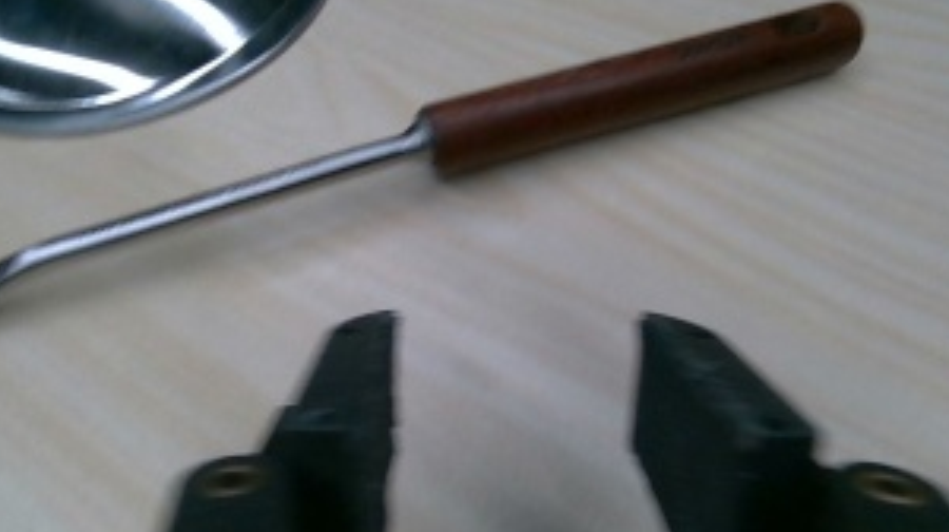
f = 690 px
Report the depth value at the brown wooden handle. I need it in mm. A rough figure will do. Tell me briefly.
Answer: The brown wooden handle is at a depth of 169 millimetres.
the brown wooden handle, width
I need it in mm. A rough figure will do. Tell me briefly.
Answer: The real-world width of the brown wooden handle is close to 17 millimetres.
